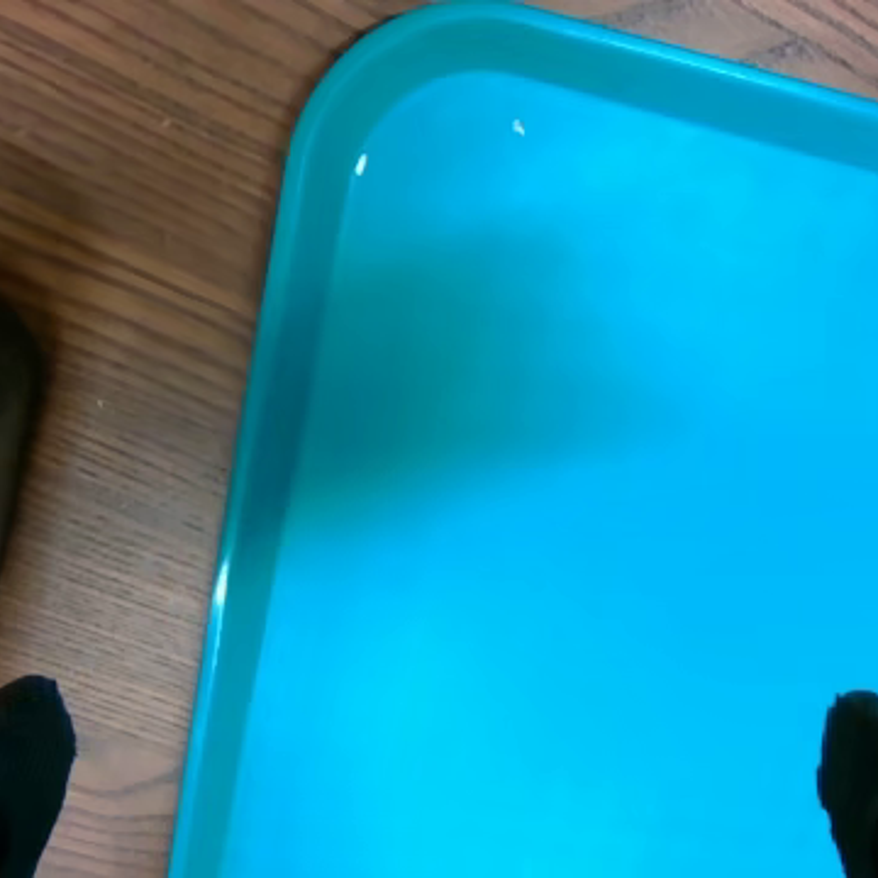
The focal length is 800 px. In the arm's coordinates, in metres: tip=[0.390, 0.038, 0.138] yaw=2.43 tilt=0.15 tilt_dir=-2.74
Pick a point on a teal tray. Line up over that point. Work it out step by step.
Teal tray: pixel (730, 430)
Going straight down, the gripper lands at: (414, 402)
Offset right in the picture ≈ 0.095 m
Offset up in the picture ≈ -0.009 m
Picture right, in the arm's axes = (cos(yaw), sin(yaw)) = (cos(2.43), sin(2.43)) = (-0.757, 0.653)
Picture up, in the arm's axes = (-sin(yaw), cos(yaw)) = (-0.653, -0.757)
Move = offset right · picture right + offset up · picture up = 0.095 · (-0.757, 0.653) + (-0.009) · (-0.653, -0.757) = (-0.066, 0.069) m
Goal = tip + move = (0.390, 0.038) + (-0.066, 0.069) = (0.324, 0.107) m
Distance to move = √((-0.066)² + 0.069²) = 0.095 m
Lined up already (within 0.02 m)? 0.095 ≥ 0.02, so no
